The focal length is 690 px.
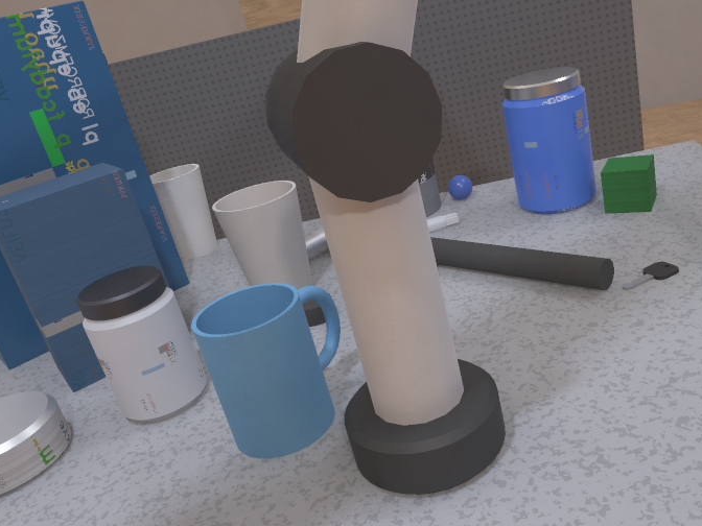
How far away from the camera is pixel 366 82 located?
0.970 feet

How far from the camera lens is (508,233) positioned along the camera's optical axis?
673 millimetres

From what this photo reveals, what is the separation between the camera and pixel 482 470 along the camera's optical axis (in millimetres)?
371

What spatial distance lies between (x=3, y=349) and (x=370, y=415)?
42.9cm

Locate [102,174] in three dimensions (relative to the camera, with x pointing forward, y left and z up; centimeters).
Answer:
(57.2, 19.9, 7.1)

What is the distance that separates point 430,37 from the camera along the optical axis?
0.999 metres

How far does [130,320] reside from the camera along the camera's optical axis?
48.3 centimetres

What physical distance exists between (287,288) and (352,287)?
109mm

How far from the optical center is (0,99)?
629 mm

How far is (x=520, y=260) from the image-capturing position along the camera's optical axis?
561 millimetres

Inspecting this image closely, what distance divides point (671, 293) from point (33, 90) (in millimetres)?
569

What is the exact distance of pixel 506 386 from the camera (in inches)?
17.43

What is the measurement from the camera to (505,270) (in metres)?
0.575

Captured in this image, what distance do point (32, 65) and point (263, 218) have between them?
0.828 ft

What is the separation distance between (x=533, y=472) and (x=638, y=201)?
363 millimetres

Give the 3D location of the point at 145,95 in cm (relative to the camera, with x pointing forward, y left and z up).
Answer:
(106.5, 30.8, 25.2)

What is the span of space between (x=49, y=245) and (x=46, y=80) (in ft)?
0.592

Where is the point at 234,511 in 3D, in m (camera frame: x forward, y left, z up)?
(0.401, 0.066, -0.142)
